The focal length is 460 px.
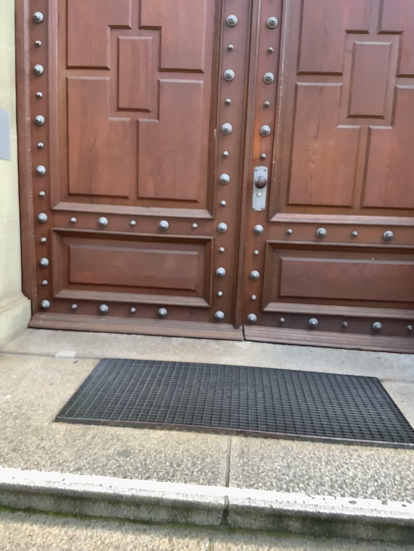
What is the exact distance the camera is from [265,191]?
2957 mm

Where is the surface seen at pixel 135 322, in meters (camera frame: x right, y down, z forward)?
(-0.47, 0.36, 3.12)

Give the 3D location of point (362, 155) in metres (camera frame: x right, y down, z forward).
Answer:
(0.97, -0.71, 2.88)

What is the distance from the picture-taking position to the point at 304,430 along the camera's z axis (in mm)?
1971

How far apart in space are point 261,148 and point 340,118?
0.51 m

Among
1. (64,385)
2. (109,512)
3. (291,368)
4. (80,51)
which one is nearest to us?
(109,512)

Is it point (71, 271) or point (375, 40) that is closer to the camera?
point (375, 40)

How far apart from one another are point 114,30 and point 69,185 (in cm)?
99

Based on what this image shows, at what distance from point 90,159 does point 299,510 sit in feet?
7.68

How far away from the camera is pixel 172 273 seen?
122 inches

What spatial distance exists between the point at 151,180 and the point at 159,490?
194 cm

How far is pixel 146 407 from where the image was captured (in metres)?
2.11

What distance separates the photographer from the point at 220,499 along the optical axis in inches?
62.9

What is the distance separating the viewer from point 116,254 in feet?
10.2

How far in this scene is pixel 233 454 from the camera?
180 centimetres

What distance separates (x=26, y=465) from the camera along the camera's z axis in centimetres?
167

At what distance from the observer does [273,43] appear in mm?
2789

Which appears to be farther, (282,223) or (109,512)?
(282,223)

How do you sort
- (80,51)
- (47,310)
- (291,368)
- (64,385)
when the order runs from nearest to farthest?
(64,385)
(291,368)
(80,51)
(47,310)

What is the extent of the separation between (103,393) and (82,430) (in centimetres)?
31

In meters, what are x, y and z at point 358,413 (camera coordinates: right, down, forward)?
(0.70, 0.66, 2.13)

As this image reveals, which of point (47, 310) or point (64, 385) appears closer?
point (64, 385)

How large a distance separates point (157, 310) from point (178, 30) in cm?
178
